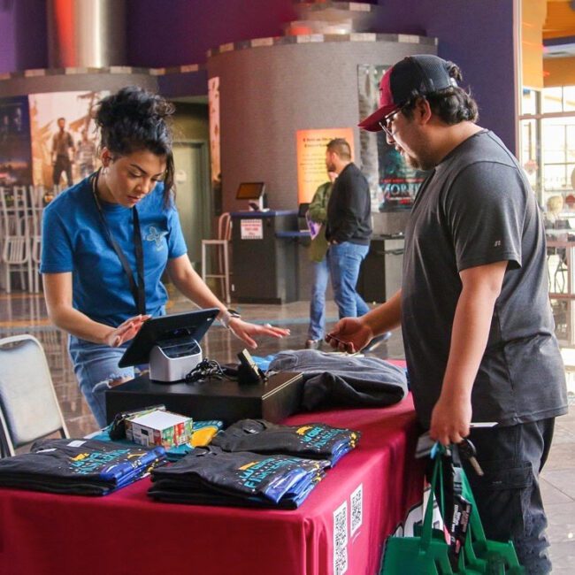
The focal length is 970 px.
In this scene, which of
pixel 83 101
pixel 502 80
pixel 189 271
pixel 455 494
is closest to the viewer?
pixel 455 494

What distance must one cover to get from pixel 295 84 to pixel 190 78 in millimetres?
2837

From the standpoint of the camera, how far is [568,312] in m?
8.17

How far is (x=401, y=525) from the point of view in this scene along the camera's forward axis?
2404mm

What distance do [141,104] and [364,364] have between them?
38.0 inches

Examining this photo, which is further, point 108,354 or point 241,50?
point 241,50

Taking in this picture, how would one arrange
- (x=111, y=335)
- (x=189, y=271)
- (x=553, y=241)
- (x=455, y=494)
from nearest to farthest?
(x=455, y=494) → (x=111, y=335) → (x=189, y=271) → (x=553, y=241)

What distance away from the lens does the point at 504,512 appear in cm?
229

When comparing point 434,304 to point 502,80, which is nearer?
point 434,304

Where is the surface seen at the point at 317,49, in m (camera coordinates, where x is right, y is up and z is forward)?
(0.35, 2.84, 11.65)

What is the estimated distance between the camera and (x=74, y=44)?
14000 mm

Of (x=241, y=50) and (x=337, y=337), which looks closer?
(x=337, y=337)

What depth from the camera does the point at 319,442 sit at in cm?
212

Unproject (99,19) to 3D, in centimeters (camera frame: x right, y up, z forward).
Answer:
(-271, 386, 1407)

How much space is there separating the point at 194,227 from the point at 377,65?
16.4 feet

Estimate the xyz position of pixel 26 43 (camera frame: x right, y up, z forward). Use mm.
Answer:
(-4008, 3736, 14938)

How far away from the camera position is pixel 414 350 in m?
2.35

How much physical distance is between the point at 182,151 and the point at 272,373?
42.5 ft

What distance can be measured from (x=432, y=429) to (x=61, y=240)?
1256 millimetres

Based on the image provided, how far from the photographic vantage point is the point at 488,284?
2115mm

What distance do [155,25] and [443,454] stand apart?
1332 centimetres

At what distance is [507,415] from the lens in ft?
7.27

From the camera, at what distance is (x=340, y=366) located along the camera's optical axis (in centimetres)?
275
